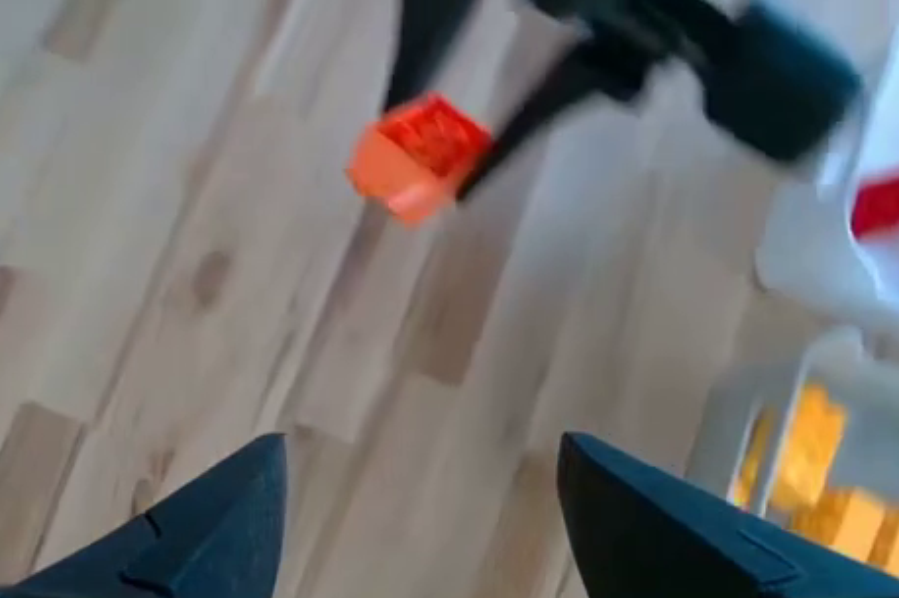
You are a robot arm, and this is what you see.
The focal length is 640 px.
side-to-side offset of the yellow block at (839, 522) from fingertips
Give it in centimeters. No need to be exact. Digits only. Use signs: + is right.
23
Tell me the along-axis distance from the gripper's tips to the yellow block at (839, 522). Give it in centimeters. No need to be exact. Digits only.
18
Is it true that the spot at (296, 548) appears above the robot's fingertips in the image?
no
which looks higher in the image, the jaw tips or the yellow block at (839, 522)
the jaw tips
